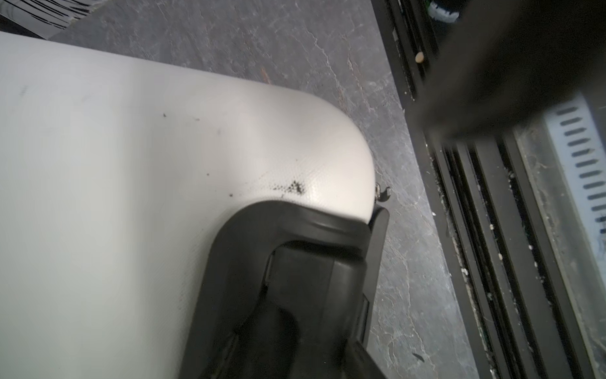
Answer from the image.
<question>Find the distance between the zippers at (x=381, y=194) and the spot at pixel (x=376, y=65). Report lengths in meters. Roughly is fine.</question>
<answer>roughly 0.15 meters</answer>
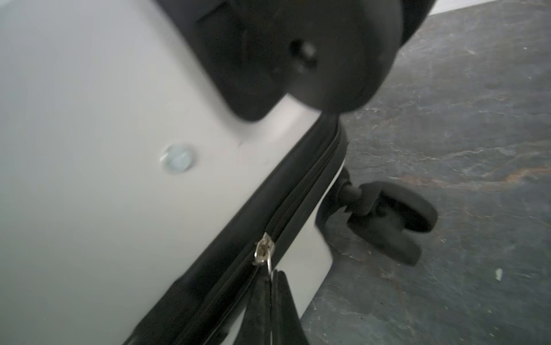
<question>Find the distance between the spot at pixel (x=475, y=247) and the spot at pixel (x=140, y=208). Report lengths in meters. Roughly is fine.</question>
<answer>roughly 0.25 meters</answer>
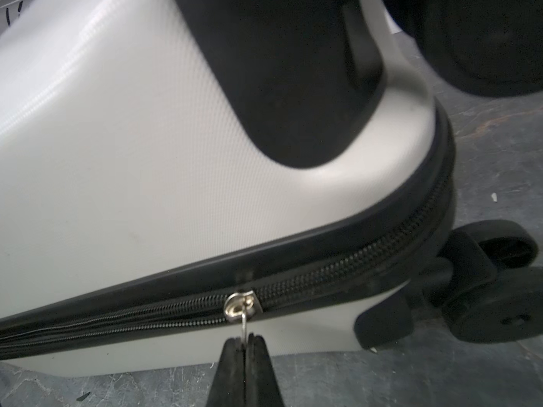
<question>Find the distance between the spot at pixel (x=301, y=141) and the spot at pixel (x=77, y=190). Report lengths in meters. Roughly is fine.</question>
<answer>roughly 0.07 meters</answer>
